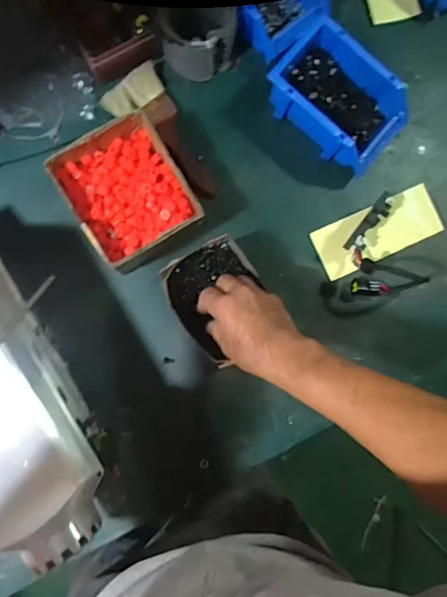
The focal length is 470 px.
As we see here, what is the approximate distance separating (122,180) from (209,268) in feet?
0.516

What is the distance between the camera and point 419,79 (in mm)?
743

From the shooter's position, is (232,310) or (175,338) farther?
(175,338)

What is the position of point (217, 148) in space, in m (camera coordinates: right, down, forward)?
(-0.008, -0.213, 0.665)

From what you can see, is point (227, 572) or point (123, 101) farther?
point (123, 101)

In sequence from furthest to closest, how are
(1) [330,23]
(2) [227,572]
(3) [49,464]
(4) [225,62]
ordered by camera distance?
(4) [225,62]
(1) [330,23]
(3) [49,464]
(2) [227,572]

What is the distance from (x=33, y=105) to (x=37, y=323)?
0.295 meters

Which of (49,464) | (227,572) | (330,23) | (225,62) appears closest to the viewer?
(227,572)

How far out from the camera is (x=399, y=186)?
0.687 metres

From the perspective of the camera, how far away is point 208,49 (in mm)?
601

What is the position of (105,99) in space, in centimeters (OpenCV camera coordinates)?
(-16.2, -27.4, 64.3)

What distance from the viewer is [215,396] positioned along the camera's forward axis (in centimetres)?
65.5

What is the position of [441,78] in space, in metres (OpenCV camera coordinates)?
(0.347, -0.349, 0.742)

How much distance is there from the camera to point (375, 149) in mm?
653

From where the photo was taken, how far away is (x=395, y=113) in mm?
655

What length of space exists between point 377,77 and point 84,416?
0.576m

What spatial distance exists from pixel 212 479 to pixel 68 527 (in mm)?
219

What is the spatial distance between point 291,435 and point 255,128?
44.3 centimetres

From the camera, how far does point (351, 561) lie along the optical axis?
134.8 cm

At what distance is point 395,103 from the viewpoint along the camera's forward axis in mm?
645

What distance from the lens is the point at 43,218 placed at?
2.147 feet

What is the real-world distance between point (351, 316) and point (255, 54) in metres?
0.400

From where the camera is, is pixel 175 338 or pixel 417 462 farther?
pixel 175 338
